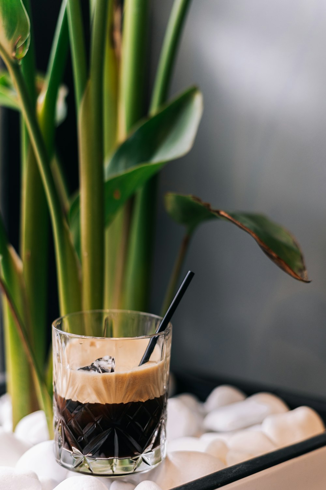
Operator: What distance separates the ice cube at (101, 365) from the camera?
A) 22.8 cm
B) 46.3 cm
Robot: B) 46.3 cm
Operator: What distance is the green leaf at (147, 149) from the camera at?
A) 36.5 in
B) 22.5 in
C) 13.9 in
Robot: B) 22.5 in
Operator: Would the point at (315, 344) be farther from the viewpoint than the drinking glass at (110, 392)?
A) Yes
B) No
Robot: A) Yes
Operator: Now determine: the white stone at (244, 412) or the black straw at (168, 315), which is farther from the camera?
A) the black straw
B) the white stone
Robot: B) the white stone
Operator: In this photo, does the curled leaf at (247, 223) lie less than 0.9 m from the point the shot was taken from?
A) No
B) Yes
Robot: B) Yes
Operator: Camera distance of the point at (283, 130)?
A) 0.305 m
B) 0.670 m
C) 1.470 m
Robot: B) 0.670 m
